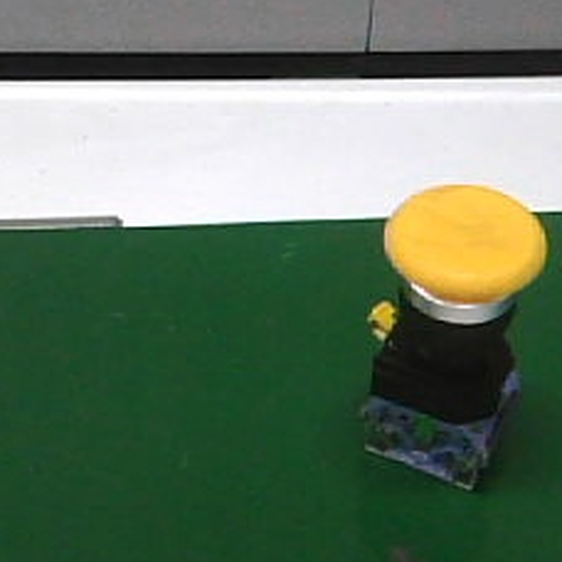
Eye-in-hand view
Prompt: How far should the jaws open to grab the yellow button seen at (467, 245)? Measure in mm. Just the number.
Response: 37

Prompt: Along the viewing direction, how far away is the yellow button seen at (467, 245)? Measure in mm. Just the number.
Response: 282

